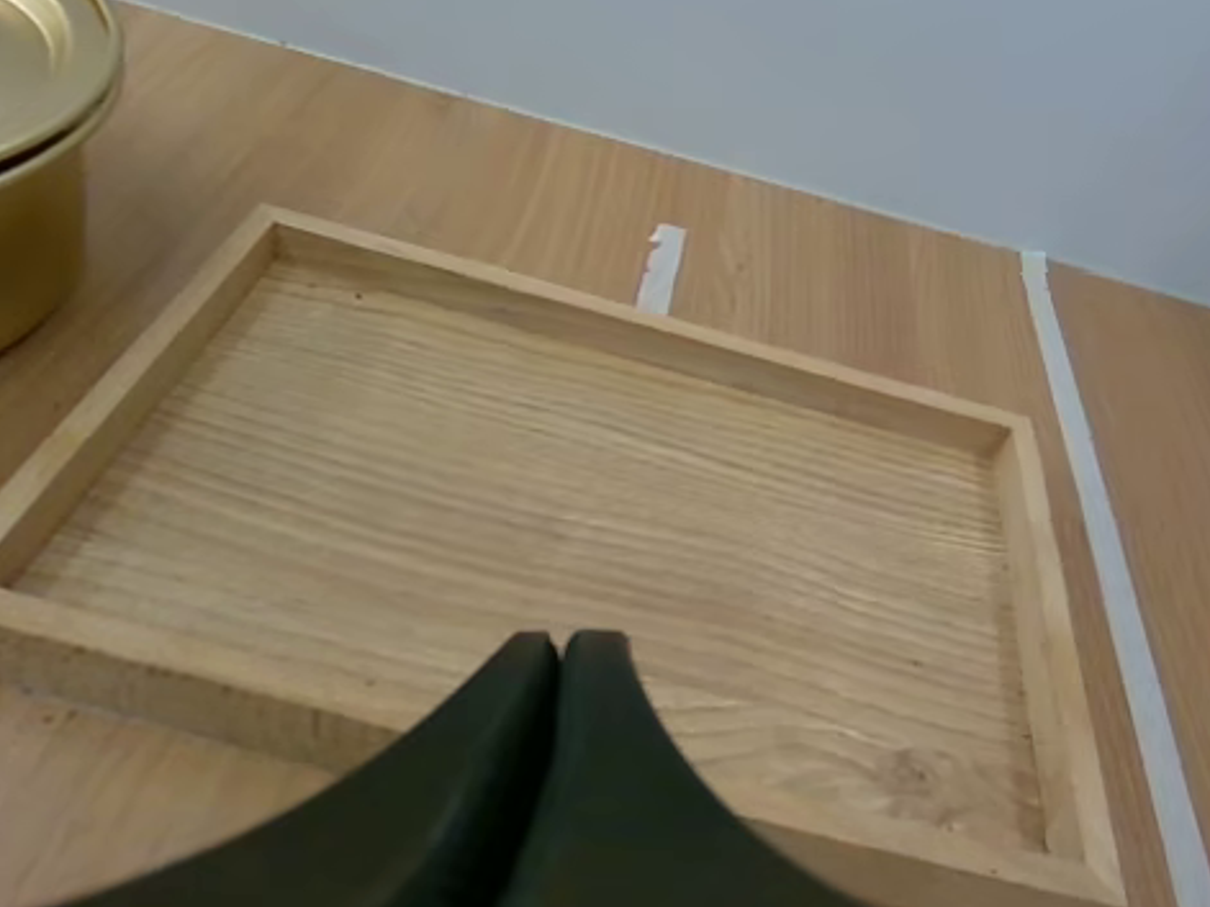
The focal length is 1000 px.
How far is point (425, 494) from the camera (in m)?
0.268
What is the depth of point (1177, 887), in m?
0.244
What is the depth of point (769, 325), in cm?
37.5
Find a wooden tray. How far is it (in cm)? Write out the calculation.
Location: (373, 458)
Opposite edges: (63, 426), (1080, 690)
Size in the image = sqrt((1080 - 63)**2 + (690 - 426)**2) = 1051 px
True size ~ 25.9 cm
Depth = focal length * true size / size in the image = 1000 * 25.9 / 1051 = 24.6 cm
